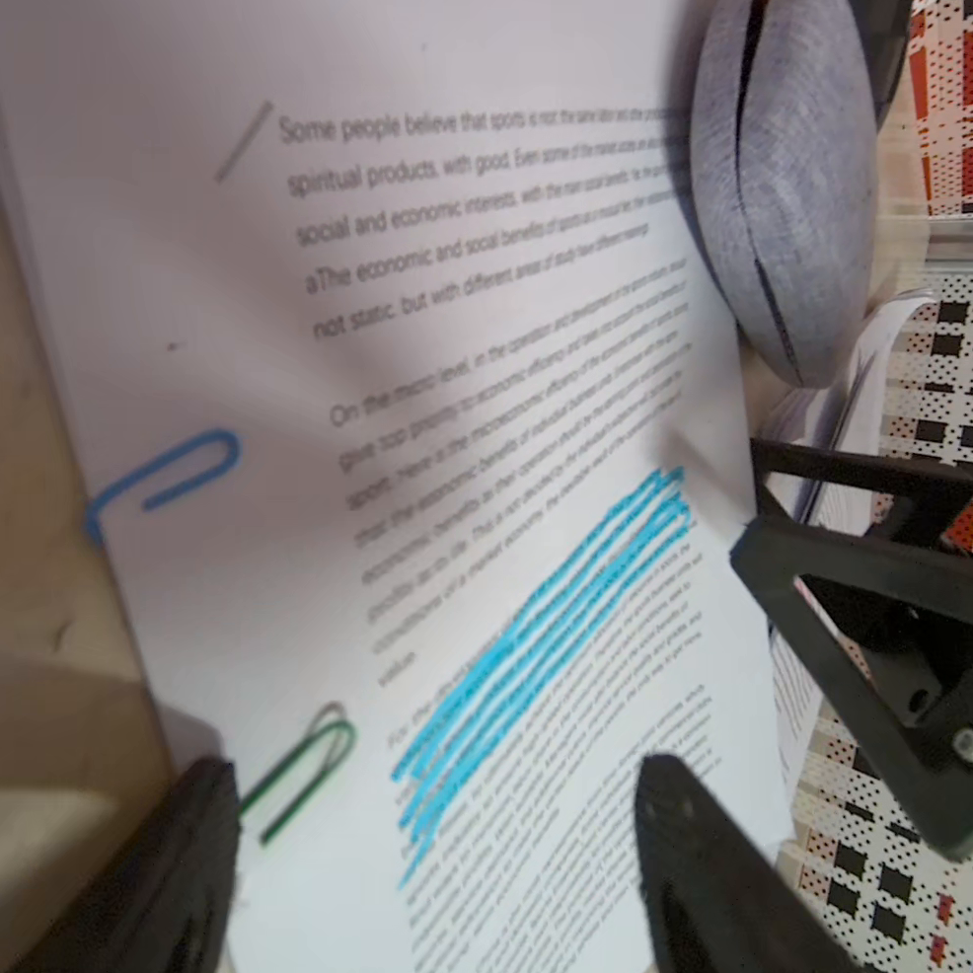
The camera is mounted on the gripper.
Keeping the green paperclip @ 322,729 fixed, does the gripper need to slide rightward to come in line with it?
no
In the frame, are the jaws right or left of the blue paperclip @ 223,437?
right
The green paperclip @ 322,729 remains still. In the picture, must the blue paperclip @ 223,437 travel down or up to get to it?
down
